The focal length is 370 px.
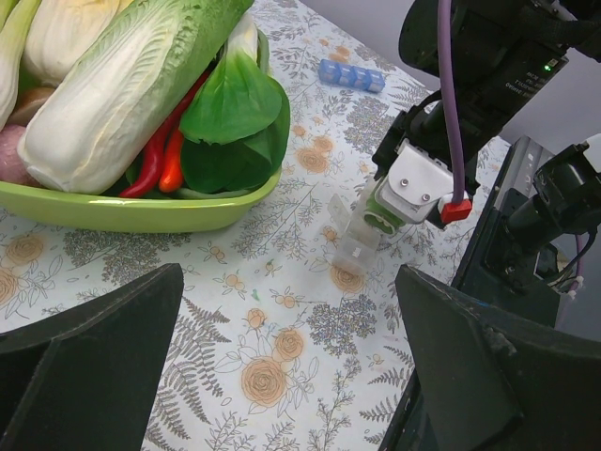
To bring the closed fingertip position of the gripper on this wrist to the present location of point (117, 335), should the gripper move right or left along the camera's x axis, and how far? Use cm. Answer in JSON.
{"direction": "left", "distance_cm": 4.5}

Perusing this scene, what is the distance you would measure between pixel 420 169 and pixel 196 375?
243 mm

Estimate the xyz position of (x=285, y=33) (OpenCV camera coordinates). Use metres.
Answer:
(-0.015, -0.353, 0.662)

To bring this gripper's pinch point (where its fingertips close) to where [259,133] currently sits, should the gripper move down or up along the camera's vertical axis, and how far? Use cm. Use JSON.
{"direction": "up", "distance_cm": 10.1}

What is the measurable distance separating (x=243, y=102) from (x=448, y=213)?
7.62 inches

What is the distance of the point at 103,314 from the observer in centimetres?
9.1

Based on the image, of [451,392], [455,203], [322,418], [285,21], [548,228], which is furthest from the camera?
[285,21]

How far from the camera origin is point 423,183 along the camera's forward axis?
0.277m

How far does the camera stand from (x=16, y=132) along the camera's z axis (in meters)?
0.290

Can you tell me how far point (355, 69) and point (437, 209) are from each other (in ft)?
1.392

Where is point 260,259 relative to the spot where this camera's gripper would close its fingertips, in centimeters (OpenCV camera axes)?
(-3.3, 1.4, 23.5)

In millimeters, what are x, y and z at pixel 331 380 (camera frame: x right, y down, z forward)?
(35, 138, 336)

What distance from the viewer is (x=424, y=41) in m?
0.247

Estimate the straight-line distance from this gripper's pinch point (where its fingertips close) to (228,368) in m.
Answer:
0.201

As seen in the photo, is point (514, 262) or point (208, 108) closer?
point (208, 108)

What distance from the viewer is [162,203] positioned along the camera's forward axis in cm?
29.2

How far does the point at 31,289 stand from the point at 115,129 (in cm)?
15.3

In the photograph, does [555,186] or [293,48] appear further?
[293,48]

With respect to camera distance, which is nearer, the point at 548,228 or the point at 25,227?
the point at 25,227

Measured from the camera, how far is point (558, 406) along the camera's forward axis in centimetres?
6.0

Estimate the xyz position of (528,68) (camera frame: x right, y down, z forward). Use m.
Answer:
(0.171, -0.117, 0.264)

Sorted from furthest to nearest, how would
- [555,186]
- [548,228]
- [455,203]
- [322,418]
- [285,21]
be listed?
1. [285,21]
2. [548,228]
3. [555,186]
4. [322,418]
5. [455,203]

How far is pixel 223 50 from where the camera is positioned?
397 mm

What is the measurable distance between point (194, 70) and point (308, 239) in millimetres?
207

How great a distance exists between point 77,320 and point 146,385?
39mm

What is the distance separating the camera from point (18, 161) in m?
0.279

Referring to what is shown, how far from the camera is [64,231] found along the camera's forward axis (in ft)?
1.107
